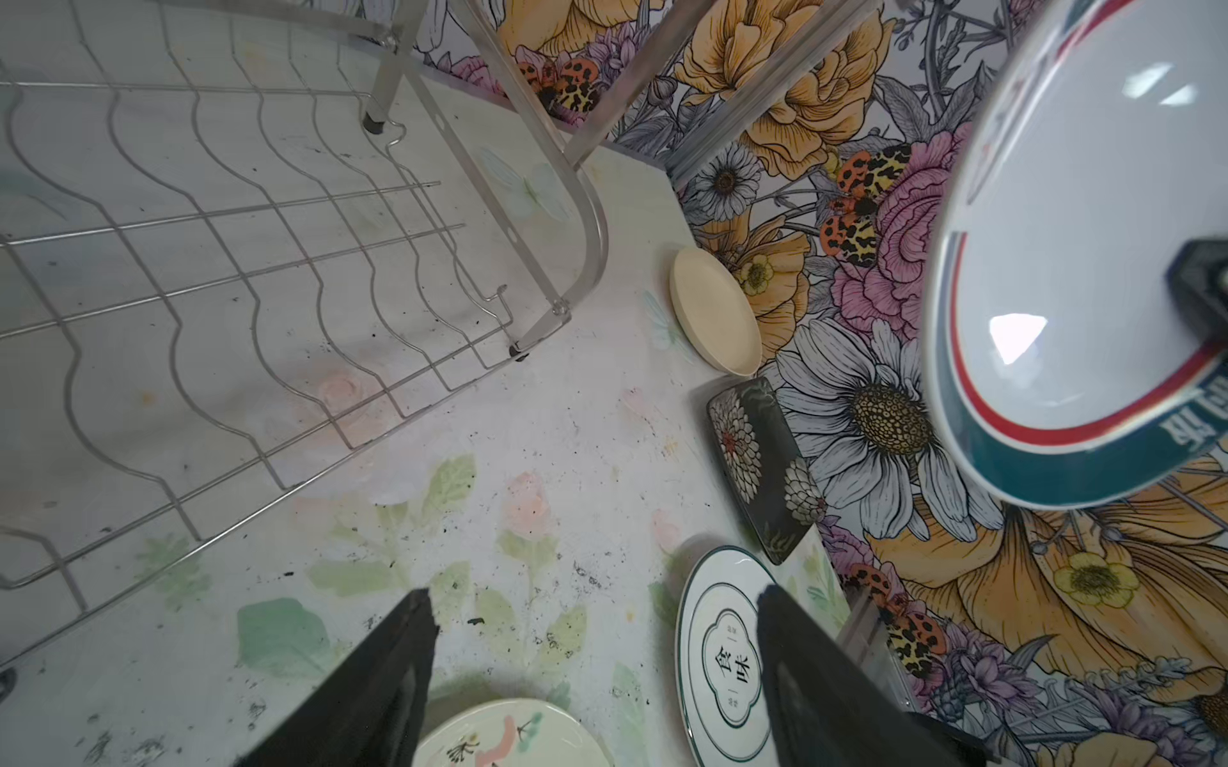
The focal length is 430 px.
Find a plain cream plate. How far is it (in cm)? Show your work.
Location: (714, 318)
Edge pixels: (676, 252), (752, 375)
Apparent size = √((752 - 676)² + (375 - 252)²) = 145 px
True size ≈ 19.9 cm
Depth = focal length × true size / apparent size = 430 × 19.9 / 145 = 59.0 cm
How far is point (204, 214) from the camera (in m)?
0.271
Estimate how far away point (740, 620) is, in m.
0.448
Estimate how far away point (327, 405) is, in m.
0.277
